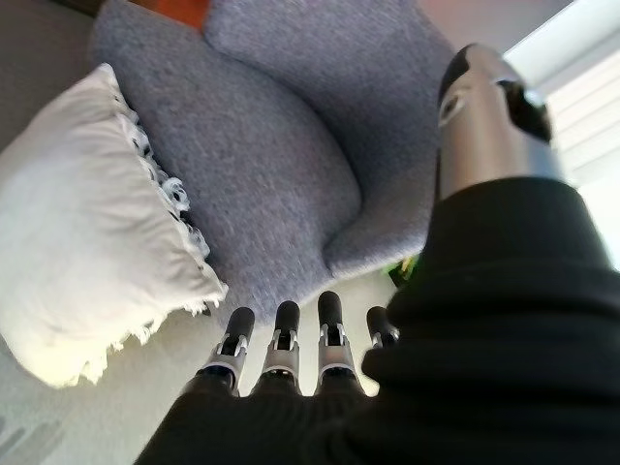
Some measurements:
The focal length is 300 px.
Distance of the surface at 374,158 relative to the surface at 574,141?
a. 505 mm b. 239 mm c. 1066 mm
c.
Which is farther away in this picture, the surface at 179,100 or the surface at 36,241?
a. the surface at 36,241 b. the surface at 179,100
b.
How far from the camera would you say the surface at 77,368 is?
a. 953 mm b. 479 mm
b.
